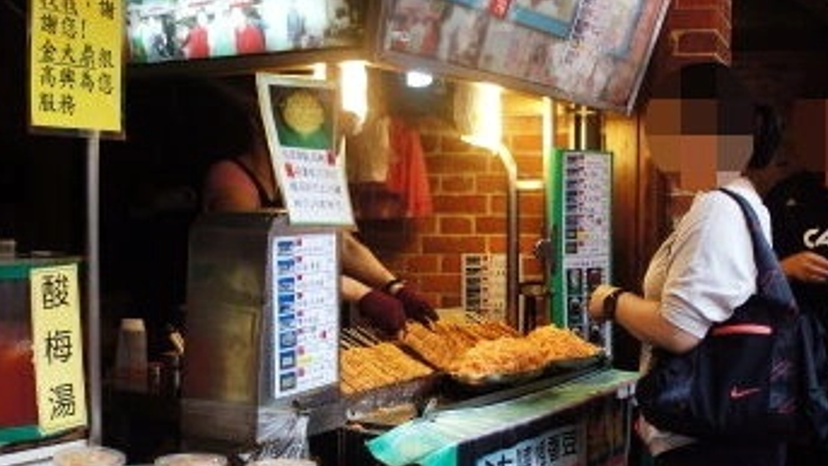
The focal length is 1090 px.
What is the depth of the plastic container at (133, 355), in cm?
280.0
